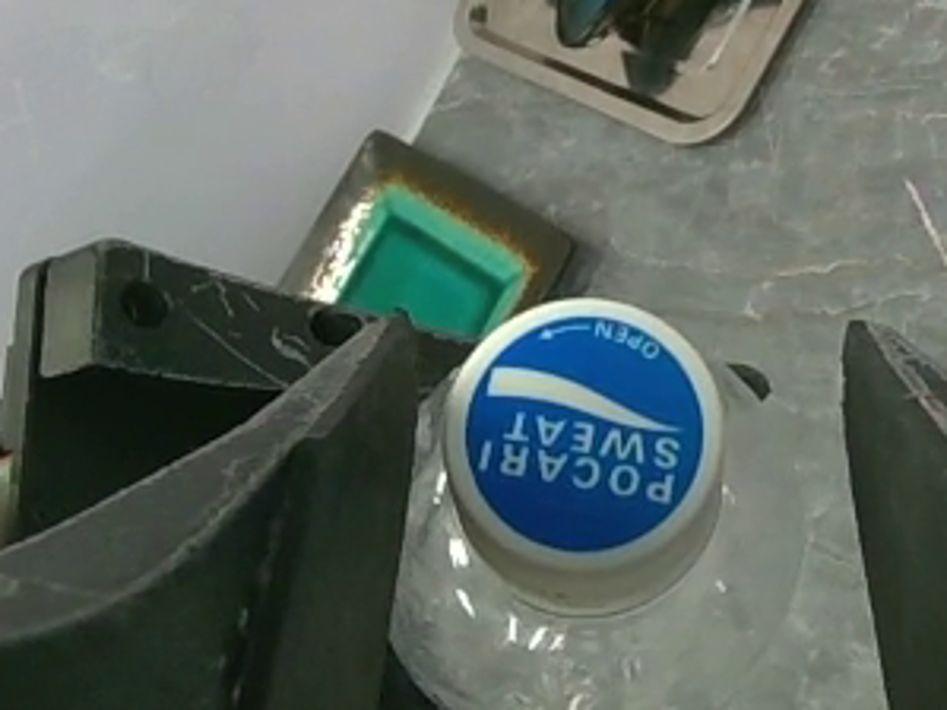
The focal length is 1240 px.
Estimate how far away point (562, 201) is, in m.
0.72
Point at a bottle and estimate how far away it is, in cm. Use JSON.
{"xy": [606, 521], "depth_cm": 12.7}
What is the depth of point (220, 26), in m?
0.78
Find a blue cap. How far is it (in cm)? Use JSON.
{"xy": [584, 410], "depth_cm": 13.0}
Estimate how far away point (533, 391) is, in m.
0.13
